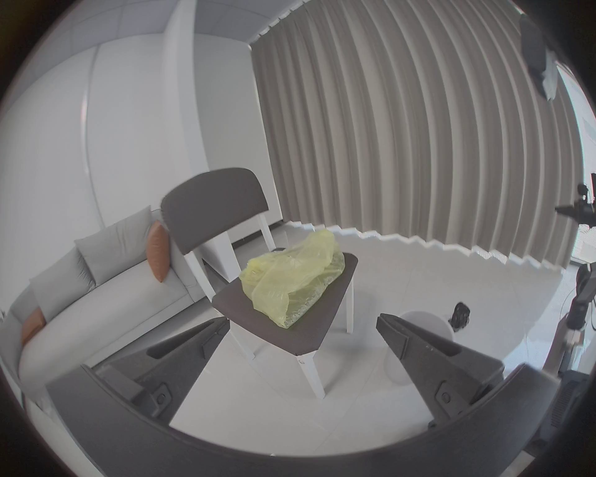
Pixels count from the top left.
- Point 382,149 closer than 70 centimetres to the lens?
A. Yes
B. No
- B
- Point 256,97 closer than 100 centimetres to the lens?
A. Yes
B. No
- B
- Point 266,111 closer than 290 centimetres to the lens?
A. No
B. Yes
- B
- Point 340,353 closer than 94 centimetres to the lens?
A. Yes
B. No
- A
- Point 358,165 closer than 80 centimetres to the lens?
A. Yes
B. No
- B
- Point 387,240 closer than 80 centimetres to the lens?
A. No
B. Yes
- A
